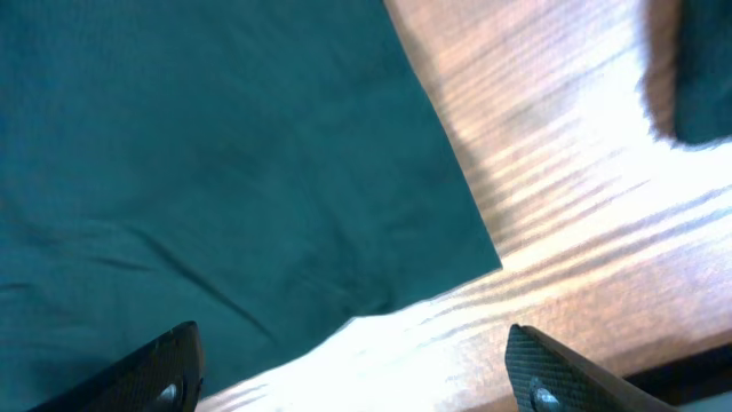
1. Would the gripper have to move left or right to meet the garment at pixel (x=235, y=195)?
Left
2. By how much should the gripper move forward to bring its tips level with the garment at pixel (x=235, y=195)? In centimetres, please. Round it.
12 centimetres
